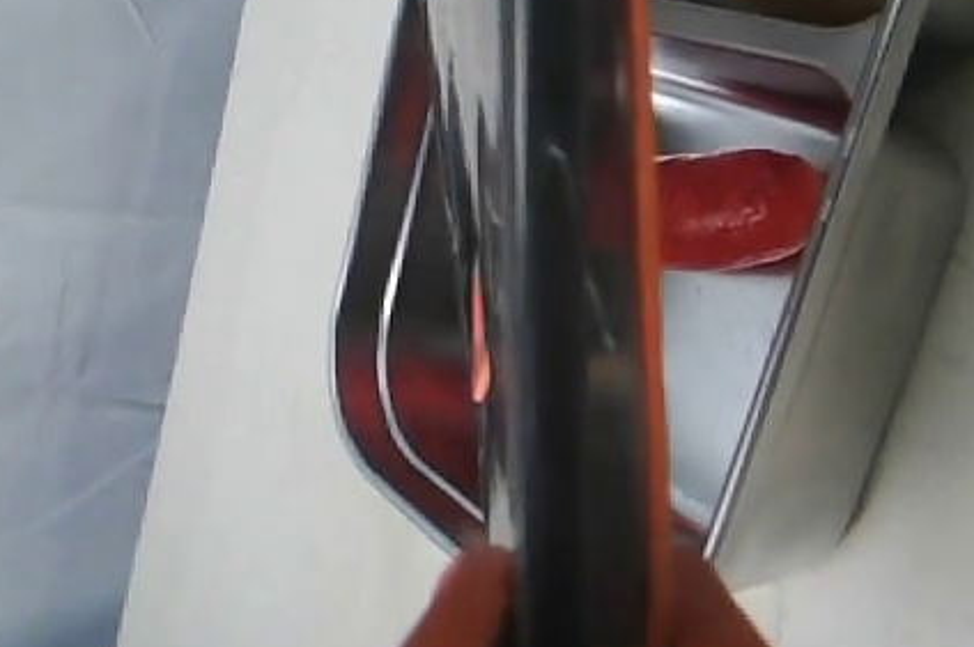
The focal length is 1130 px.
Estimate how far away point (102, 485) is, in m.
0.643
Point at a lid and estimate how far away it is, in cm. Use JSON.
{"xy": [573, 182], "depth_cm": 7.5}
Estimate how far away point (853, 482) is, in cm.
24.5
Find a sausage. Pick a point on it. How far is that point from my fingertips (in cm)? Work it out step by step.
Where the fingertips would meet: pixel (584, 637), depth ≈ 12.0 cm
Sausage: pixel (738, 212), depth ≈ 25.6 cm
Forward = object depth - fingertip depth = 25.6 - 12.0 = 13.6 cm
Right of the fingertips ≈ 3.7 cm
Down from the fingertips ≈ -6.0 cm
Total distance = sqrt(forward^2 + right^2 + down^2) = sqrt(13.6^2 + 3.7^2 + (-6.0)^2) = 15.3 cm
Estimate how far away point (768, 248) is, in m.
0.258
